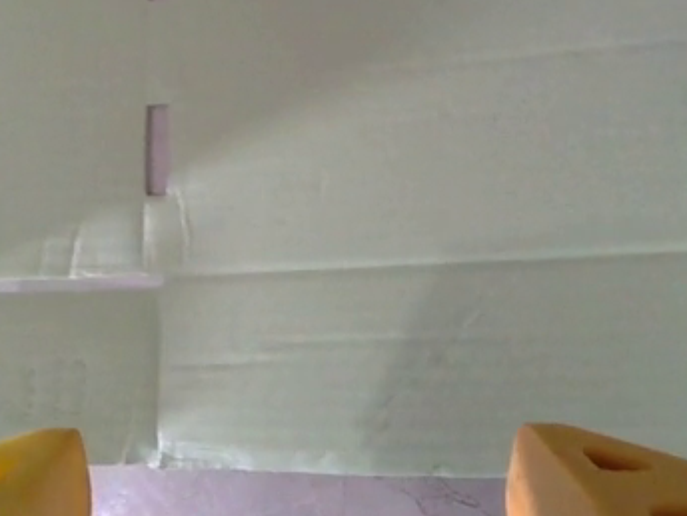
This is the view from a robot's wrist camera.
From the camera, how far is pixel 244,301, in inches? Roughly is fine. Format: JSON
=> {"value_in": 6}
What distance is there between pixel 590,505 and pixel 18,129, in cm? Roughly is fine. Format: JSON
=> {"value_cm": 15}
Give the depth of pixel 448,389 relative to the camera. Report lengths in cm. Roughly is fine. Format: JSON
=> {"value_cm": 15}
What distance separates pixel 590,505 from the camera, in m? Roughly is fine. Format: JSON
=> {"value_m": 0.07}
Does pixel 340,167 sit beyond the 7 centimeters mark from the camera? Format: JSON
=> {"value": true}
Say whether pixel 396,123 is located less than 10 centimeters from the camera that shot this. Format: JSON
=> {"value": false}
